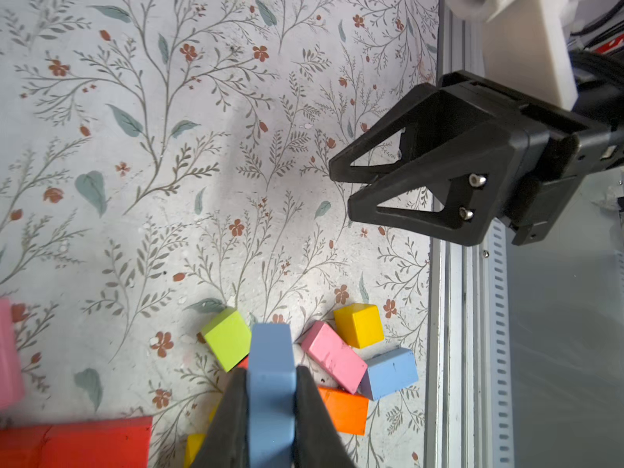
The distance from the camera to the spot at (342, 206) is 27.5 cm.
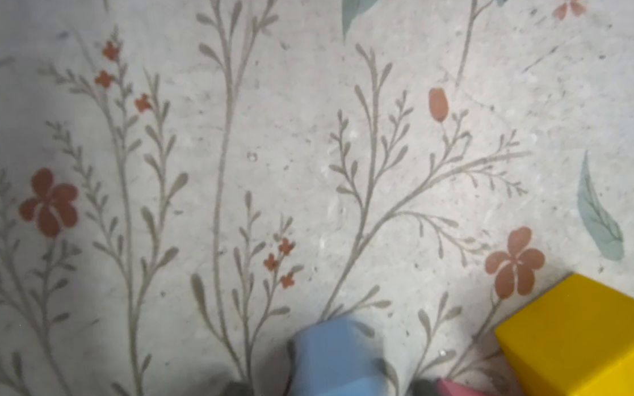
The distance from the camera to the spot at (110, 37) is 8.8 cm.
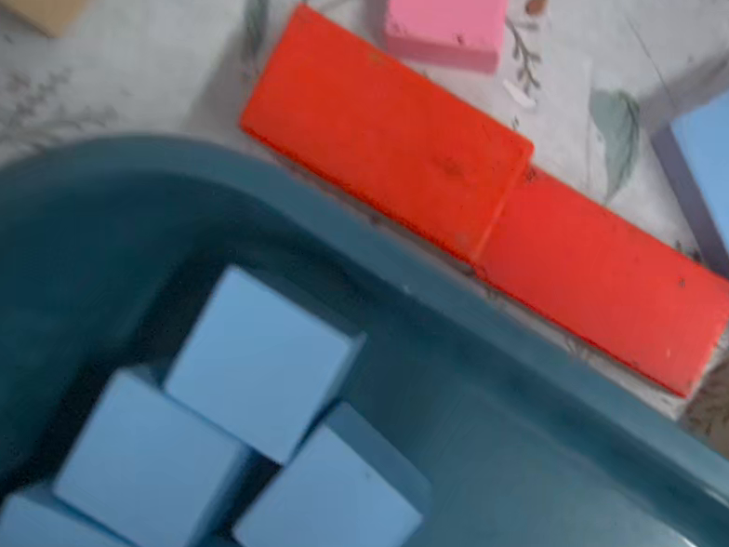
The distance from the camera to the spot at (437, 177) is 12.9 cm.
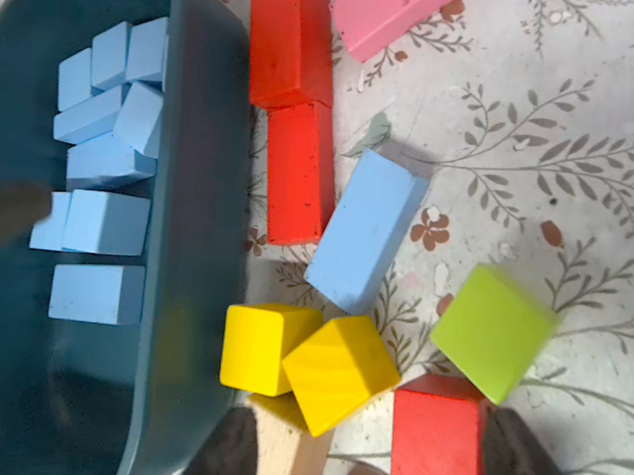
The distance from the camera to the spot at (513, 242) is 18.3 cm.
